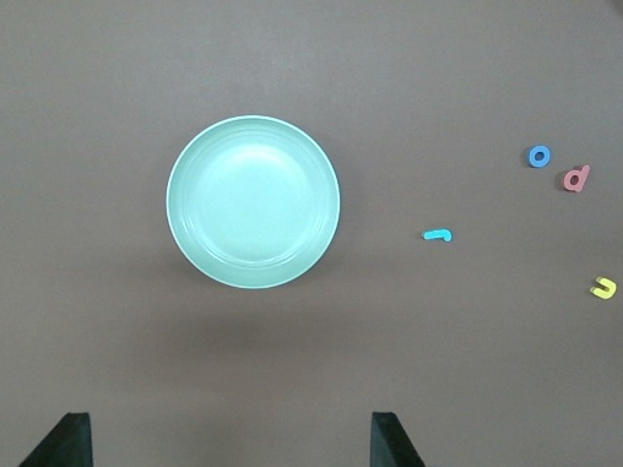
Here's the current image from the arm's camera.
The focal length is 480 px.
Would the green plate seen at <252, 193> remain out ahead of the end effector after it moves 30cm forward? Yes.
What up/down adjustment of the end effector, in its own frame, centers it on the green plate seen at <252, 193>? Up by 8.7cm.
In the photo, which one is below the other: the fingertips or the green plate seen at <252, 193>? The fingertips.
